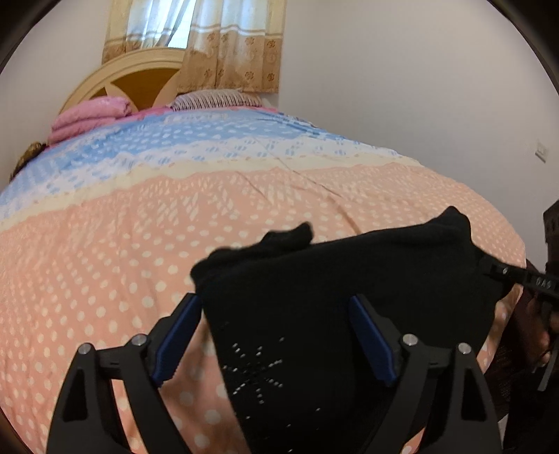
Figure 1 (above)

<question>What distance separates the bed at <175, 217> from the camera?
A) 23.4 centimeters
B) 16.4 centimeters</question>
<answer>A</answer>
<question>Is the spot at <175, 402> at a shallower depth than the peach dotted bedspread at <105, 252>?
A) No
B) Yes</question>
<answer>B</answer>
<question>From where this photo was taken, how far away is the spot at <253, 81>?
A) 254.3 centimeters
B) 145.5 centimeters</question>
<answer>B</answer>
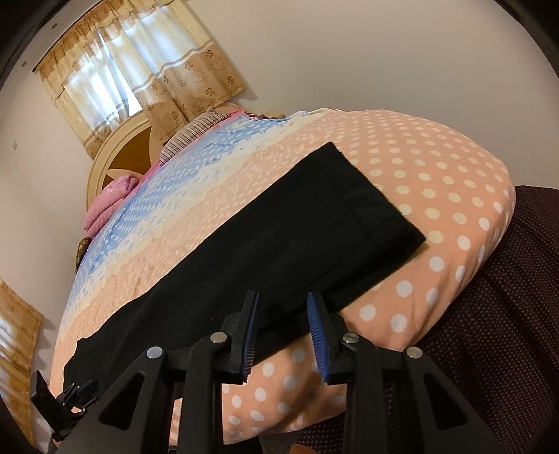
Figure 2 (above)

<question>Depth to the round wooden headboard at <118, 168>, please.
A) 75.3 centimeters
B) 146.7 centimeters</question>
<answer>B</answer>
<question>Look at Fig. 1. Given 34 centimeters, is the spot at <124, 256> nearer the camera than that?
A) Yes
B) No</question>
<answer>A</answer>
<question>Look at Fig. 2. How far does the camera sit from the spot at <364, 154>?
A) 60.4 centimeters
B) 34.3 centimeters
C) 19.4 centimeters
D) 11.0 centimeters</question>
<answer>C</answer>
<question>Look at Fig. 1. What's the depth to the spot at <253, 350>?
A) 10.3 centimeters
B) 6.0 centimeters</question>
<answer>A</answer>
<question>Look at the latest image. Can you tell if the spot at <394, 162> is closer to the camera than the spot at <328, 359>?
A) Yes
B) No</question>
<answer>B</answer>
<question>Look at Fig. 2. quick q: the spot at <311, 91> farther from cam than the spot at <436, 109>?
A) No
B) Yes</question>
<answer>B</answer>
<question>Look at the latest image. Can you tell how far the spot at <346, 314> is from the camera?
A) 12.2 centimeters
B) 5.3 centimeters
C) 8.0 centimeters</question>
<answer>A</answer>
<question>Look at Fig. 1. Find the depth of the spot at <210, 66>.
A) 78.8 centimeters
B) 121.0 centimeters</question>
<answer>B</answer>
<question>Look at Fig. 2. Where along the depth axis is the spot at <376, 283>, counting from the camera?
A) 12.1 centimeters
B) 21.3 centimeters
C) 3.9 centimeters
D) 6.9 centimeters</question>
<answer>A</answer>
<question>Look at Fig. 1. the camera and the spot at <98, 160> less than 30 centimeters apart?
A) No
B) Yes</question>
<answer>A</answer>
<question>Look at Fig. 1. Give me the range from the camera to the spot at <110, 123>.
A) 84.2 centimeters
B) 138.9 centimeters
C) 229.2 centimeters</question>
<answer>A</answer>
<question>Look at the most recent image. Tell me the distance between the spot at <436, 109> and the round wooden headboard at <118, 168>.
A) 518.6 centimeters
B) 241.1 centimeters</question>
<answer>B</answer>
